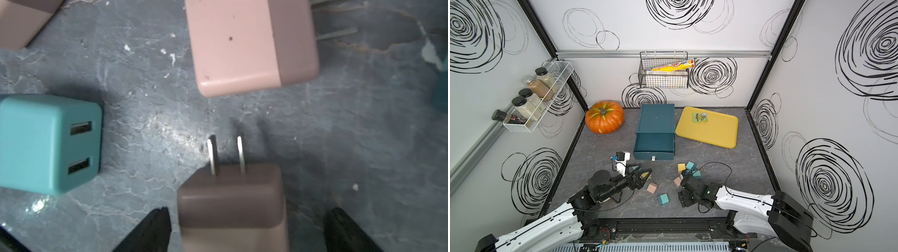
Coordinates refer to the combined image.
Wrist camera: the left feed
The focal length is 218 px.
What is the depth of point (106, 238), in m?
0.122
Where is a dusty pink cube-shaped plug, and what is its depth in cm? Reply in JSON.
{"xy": [233, 225], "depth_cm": 8.1}
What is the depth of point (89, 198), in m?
0.124
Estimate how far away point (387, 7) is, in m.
0.092
